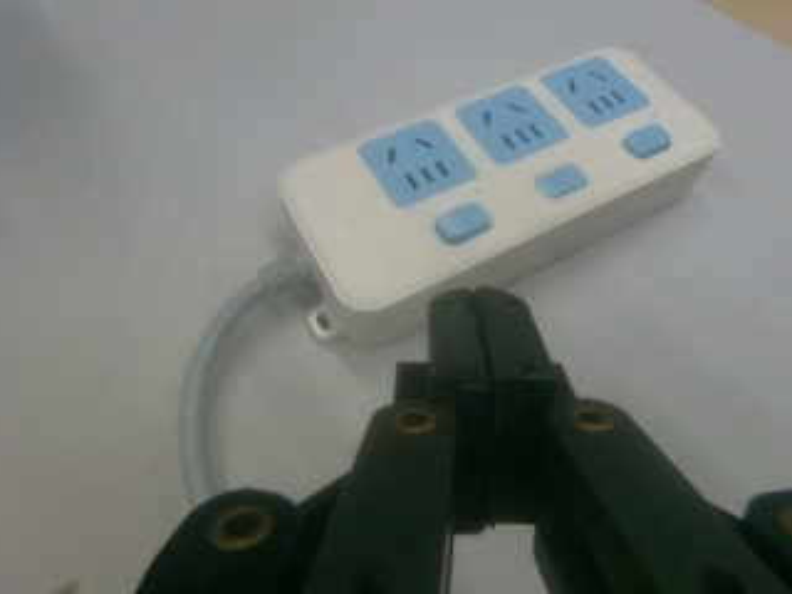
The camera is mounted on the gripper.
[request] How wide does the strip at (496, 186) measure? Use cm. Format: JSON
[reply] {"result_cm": 7.3}
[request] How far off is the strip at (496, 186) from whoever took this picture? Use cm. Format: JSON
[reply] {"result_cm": 19.5}
